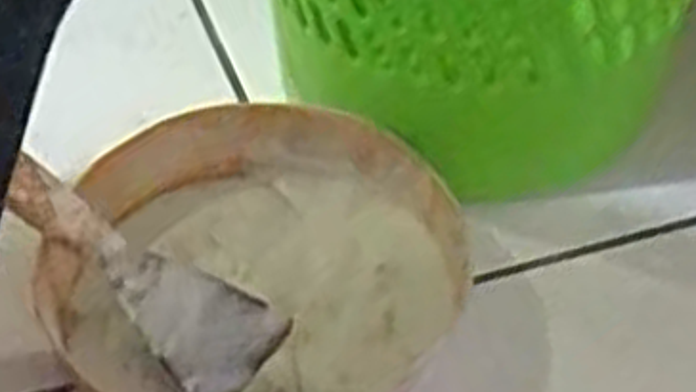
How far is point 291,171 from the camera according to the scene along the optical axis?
0.683 metres

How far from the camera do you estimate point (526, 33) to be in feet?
2.004

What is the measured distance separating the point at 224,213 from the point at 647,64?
0.217m

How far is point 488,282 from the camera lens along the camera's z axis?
644mm

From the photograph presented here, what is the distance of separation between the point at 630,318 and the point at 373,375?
129 mm

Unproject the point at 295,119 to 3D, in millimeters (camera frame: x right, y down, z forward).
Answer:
(-27, -39, 689)

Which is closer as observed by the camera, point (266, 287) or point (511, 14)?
point (511, 14)

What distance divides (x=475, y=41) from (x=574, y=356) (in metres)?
0.153

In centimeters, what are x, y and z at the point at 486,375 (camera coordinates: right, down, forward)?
(6.3, 8.2, 62.2)

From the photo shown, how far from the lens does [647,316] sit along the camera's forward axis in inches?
25.73

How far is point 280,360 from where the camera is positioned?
0.624 m

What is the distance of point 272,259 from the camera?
2.194 ft

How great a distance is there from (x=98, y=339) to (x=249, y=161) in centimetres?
12.7

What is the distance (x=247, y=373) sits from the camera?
61.6 centimetres

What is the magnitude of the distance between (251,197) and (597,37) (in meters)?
0.187

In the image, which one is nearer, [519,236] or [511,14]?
[511,14]

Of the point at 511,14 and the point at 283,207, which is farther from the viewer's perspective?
the point at 283,207

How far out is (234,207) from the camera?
681 millimetres

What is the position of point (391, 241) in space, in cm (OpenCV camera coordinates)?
(2.0, 2.2, 65.5)

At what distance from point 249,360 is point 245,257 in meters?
0.070

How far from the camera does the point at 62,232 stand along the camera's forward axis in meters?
0.620
